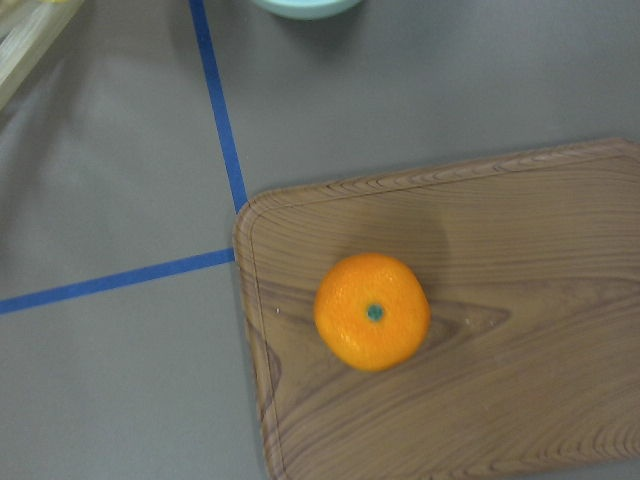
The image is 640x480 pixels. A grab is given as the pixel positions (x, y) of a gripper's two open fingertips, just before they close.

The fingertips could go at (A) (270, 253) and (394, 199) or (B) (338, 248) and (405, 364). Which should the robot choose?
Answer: B

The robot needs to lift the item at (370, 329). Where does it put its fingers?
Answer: [[312, 348], [425, 266]]

